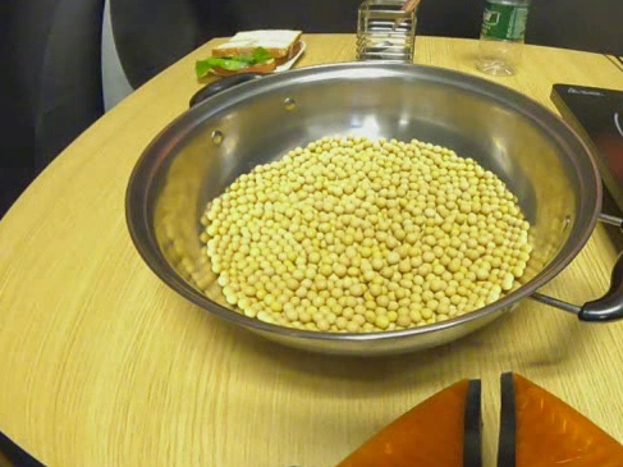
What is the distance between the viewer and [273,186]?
30.9 centimetres

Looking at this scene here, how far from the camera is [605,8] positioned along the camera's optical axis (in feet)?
1.773

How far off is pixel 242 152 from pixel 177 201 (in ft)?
0.262

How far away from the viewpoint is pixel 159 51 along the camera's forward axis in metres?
0.853

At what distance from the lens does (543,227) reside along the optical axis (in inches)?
8.71

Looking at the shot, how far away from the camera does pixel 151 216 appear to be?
23.6 cm

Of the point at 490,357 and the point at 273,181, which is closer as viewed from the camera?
the point at 490,357

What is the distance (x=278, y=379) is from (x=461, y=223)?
160mm

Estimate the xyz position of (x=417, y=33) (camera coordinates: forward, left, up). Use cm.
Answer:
(74.1, -19.1, 47.1)

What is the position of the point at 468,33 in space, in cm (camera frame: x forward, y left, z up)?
(70.6, -29.4, 47.0)

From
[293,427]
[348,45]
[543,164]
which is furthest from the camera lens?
[348,45]

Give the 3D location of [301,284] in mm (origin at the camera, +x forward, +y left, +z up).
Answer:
(241, 7, -33)

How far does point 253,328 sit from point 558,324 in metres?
0.168

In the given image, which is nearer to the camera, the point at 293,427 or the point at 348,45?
the point at 293,427

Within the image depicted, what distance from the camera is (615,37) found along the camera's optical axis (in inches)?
22.90

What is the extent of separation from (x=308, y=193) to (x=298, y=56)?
0.423m

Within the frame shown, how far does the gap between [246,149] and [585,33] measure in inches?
30.04

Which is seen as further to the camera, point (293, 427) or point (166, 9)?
point (166, 9)

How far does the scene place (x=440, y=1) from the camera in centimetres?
66.7

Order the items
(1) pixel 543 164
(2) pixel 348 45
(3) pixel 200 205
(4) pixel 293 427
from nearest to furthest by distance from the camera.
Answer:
(4) pixel 293 427, (1) pixel 543 164, (3) pixel 200 205, (2) pixel 348 45

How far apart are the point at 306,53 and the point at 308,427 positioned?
624mm

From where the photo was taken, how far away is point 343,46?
2.110 ft

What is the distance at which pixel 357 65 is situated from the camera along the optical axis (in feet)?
1.032
